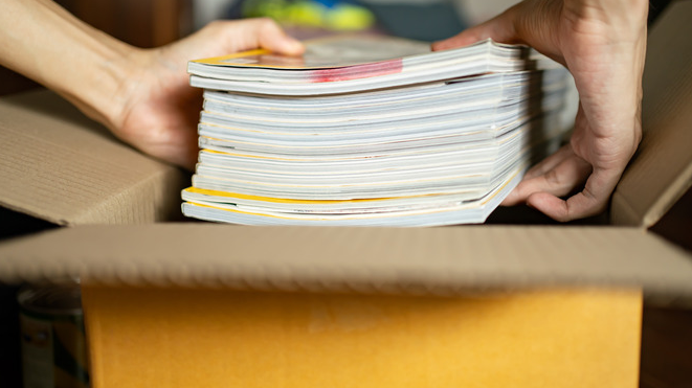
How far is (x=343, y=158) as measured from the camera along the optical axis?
0.56 metres

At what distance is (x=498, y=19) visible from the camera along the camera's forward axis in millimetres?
715

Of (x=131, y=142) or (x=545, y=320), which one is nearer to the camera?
(x=545, y=320)

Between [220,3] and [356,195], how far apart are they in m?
3.61

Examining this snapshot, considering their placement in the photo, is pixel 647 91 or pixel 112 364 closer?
pixel 112 364

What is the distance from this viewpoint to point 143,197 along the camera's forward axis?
0.65 m

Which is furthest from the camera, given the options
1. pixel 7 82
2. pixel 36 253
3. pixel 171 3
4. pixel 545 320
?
pixel 171 3

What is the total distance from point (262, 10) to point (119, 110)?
2.56m

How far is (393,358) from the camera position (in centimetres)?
48

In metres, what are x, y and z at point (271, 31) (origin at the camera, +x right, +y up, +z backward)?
(-0.11, 0.23, -0.82)

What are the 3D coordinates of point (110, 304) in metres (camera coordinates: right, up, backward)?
(-0.20, -0.10, -0.51)

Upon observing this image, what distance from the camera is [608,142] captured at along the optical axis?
0.55m

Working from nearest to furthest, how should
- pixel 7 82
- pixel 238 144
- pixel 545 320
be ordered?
pixel 545 320 < pixel 238 144 < pixel 7 82

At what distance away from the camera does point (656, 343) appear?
3.83 ft

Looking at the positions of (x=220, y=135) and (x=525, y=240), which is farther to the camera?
(x=220, y=135)

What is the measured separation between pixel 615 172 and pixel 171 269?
1.43ft

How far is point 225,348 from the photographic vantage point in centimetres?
50

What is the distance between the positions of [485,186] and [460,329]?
0.14 metres

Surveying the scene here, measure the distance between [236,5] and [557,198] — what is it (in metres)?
3.02

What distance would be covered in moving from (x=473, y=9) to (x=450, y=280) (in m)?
3.49

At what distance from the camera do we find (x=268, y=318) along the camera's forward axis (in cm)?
48

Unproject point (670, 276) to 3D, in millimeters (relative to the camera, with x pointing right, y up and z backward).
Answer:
(180, -46, -311)

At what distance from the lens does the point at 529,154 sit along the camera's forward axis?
72 centimetres
